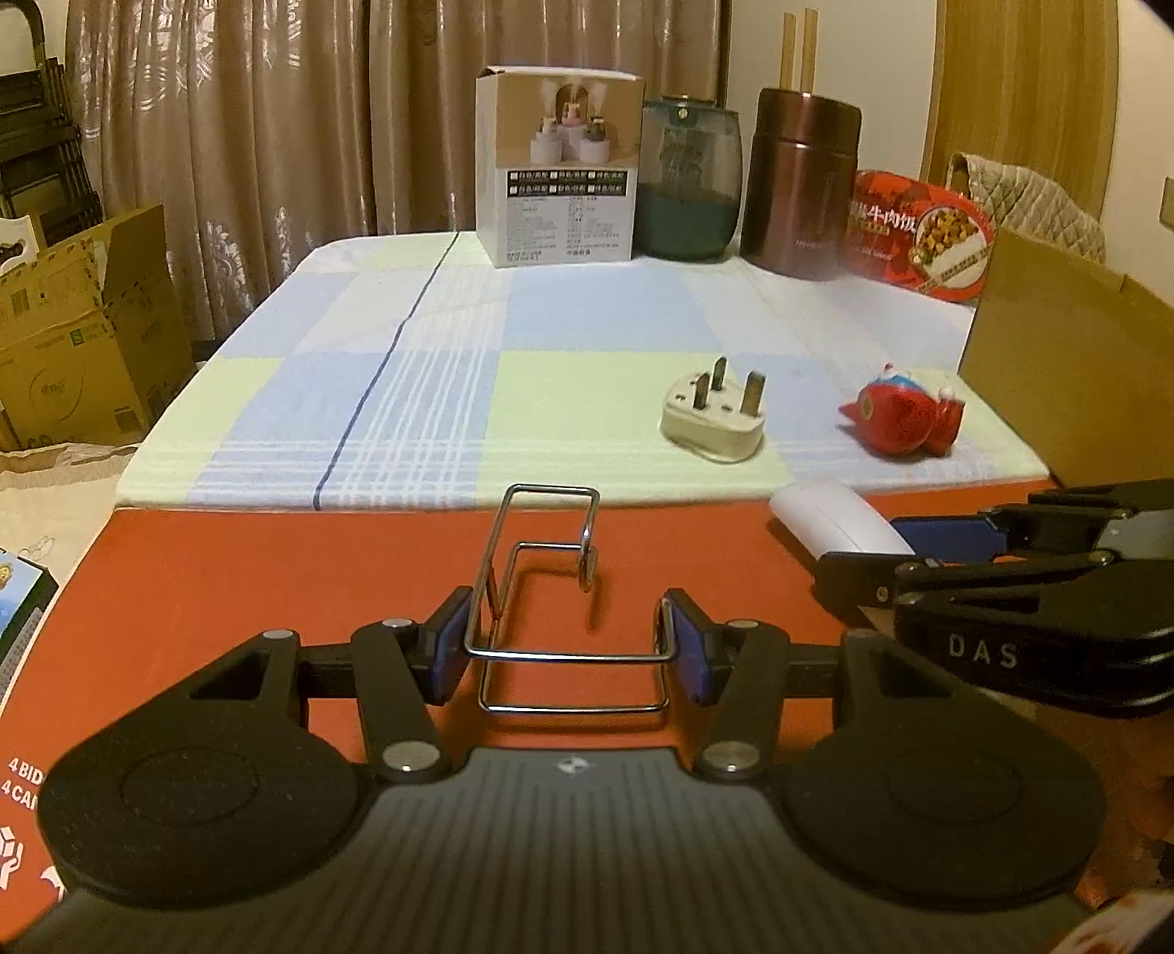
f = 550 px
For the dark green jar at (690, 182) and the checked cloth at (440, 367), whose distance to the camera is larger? the dark green jar
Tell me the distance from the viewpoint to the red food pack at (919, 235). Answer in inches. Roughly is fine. approximately 19 inches
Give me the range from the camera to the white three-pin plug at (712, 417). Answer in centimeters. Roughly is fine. approximately 26 centimeters
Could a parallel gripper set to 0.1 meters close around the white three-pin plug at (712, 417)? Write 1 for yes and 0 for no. 1
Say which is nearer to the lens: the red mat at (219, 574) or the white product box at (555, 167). the red mat
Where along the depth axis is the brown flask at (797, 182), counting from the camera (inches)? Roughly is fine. approximately 18 inches
